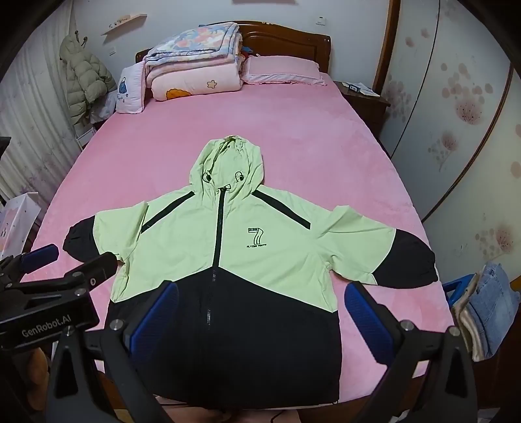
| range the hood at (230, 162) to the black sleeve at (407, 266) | 64.0 centimeters. |
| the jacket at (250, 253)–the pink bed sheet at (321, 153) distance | 48.8 centimeters. |
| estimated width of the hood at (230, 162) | 23.7 centimeters. |
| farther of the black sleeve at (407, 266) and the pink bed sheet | The pink bed sheet. |
